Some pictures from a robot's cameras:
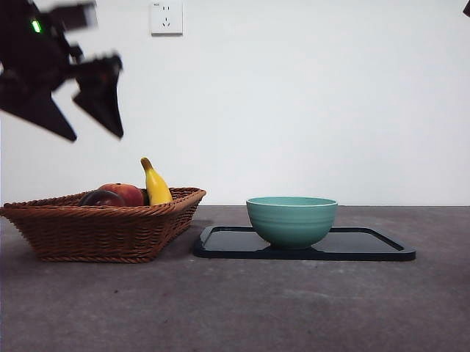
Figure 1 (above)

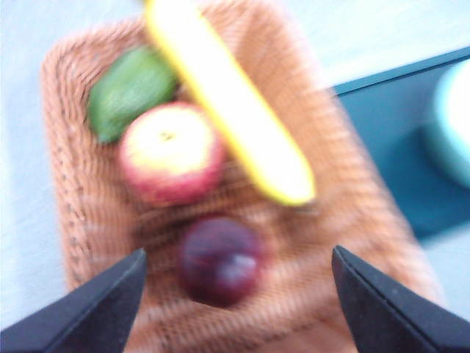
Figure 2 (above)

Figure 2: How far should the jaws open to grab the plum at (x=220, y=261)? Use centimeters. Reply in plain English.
5.1 centimeters wide.
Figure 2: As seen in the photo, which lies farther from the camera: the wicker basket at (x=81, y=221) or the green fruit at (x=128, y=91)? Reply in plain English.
My answer is the green fruit.
